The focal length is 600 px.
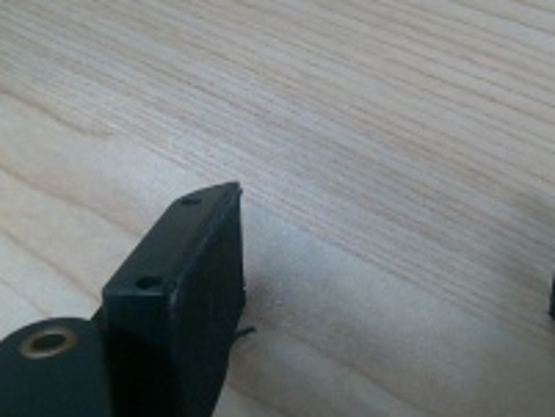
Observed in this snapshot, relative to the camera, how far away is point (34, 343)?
0.068 m

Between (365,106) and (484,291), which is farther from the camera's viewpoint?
(365,106)

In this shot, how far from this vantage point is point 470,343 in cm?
10.1

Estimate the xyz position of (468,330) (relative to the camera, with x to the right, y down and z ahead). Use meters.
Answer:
(0.033, 0.021, 0.102)

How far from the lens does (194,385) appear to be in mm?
74

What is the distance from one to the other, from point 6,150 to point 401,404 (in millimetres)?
95

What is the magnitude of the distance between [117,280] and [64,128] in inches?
2.89

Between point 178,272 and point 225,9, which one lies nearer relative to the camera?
point 178,272

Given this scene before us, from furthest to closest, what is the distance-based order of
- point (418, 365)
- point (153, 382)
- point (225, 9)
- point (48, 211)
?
point (225, 9) > point (48, 211) > point (418, 365) > point (153, 382)

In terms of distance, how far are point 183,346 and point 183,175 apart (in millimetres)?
59

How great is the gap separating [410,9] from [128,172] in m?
0.075

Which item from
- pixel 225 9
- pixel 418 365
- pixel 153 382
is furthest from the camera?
pixel 225 9

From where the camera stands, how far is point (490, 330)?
0.102 metres

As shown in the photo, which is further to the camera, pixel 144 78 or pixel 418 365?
pixel 144 78

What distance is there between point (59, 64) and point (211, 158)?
4.6 cm

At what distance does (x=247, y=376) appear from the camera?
0.338 feet

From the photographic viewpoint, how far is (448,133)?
0.402 feet

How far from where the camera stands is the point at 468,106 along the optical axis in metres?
0.125

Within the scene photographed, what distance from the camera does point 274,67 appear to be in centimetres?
13.6

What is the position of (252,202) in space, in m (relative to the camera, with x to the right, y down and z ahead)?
(-0.004, -0.001, 0.119)

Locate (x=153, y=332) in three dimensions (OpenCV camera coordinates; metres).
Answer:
(-0.013, 0.014, 0.067)

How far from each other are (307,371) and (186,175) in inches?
1.85

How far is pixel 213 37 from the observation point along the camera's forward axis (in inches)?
5.60
